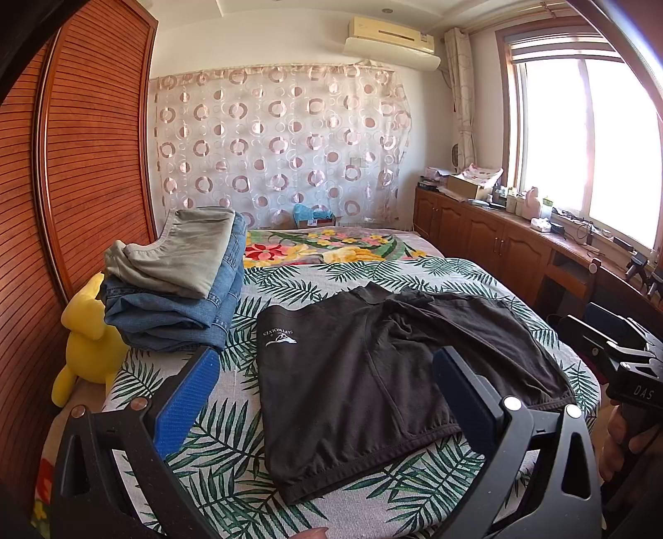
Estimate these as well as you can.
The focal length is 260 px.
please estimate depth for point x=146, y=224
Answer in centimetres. 103.0 cm
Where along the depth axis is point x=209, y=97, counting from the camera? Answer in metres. 1.519 m
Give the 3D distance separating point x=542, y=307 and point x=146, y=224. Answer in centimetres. 218.7 cm
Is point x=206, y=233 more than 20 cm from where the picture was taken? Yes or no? Yes
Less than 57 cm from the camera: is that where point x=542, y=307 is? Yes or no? No
